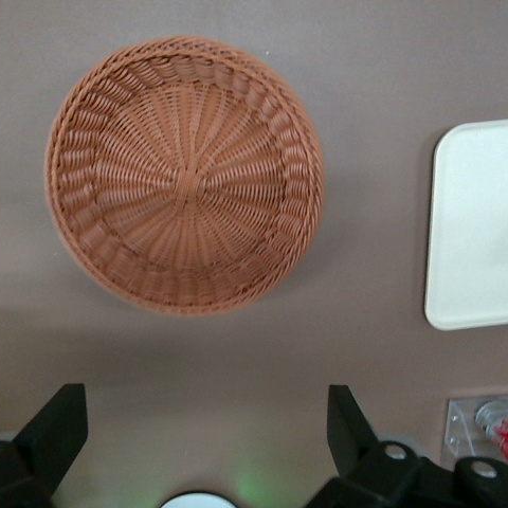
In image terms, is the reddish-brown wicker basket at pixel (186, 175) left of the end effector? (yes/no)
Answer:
yes
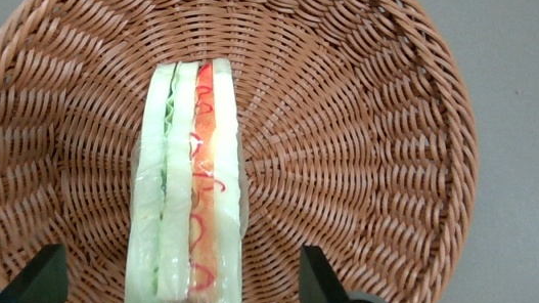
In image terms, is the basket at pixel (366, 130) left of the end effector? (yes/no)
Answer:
no
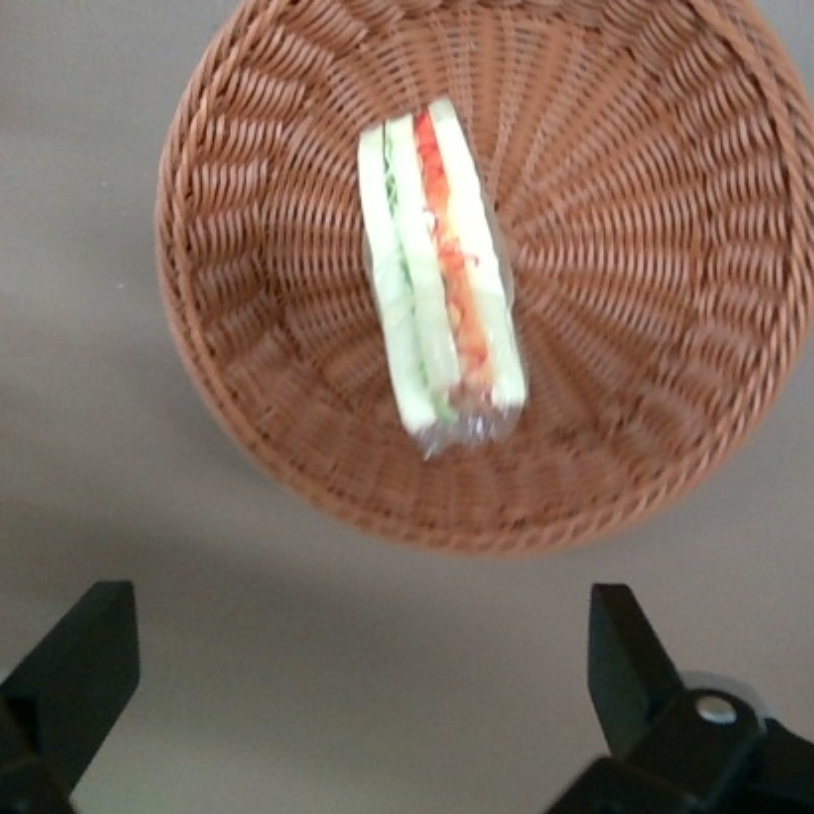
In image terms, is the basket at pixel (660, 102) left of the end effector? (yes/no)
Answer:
no
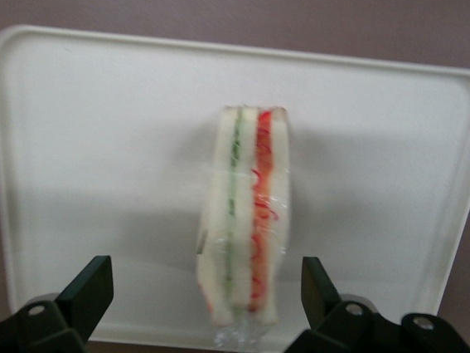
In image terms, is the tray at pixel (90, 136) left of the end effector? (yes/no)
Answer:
yes
